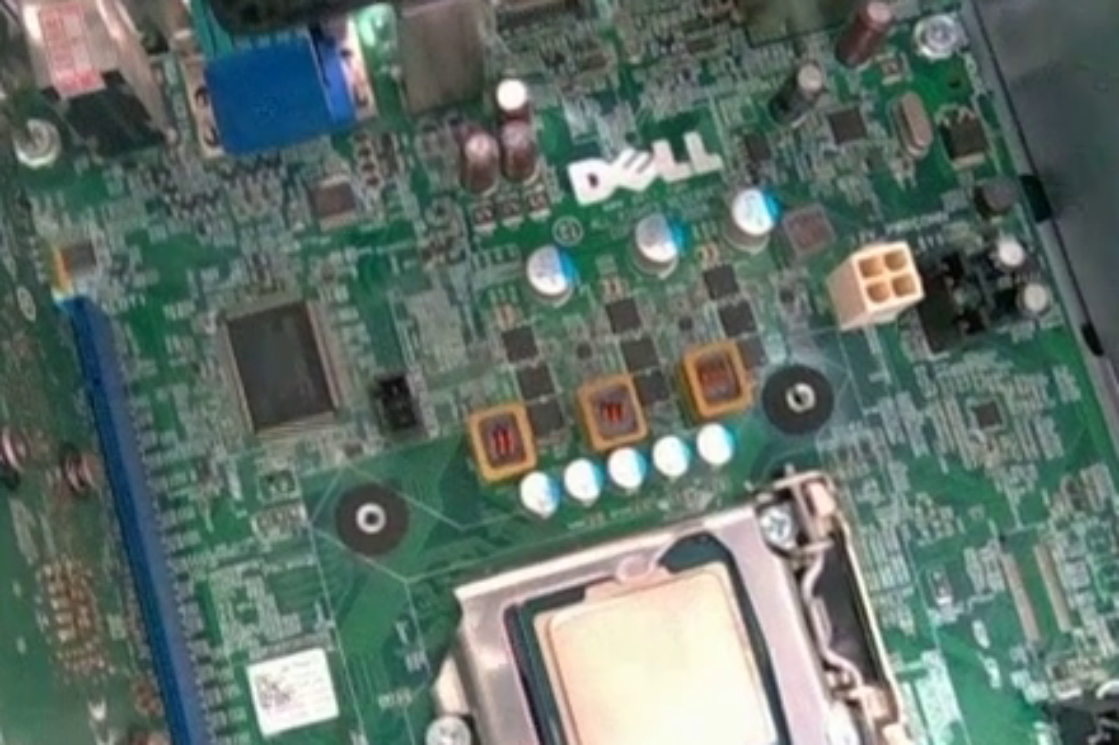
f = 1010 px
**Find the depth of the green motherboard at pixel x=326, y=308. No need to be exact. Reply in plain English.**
That's 7in.

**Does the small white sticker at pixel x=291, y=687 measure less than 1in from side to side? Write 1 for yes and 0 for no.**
1

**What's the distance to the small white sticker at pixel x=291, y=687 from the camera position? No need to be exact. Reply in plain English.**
Somewhere near 6in.

